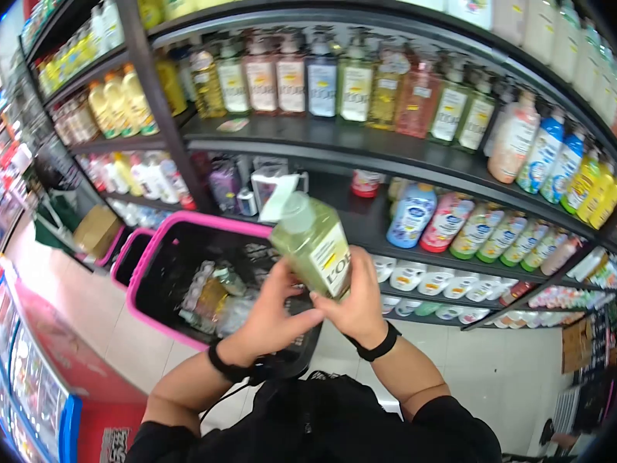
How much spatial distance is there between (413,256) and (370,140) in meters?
0.44

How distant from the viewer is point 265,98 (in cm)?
50.0

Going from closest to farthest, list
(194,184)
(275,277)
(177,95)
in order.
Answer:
(275,277) → (177,95) → (194,184)

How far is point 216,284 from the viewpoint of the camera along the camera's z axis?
87.4cm

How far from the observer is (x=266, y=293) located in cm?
30.5

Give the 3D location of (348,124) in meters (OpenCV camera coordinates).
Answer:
(0.099, -0.259, 0.533)

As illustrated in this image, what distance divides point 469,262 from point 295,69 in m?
0.80

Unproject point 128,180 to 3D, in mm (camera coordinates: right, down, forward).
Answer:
(-753, -211, 773)

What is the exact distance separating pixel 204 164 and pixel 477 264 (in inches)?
40.56

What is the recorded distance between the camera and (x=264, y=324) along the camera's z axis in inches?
11.22

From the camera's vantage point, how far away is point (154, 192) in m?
0.77

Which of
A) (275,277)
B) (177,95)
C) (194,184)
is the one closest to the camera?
(275,277)

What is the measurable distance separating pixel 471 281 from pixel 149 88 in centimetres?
128.3

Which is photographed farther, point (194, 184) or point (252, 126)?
point (194, 184)

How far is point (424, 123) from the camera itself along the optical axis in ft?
1.54

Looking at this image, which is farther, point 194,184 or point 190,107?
point 194,184

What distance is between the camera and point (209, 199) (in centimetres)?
72.3

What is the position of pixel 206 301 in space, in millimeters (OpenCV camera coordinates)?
(-378, 264, 801)

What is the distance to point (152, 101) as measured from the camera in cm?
42.6

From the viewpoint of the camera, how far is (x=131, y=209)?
102.3 centimetres

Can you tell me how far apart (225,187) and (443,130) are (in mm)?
617

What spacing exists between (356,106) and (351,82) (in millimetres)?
63
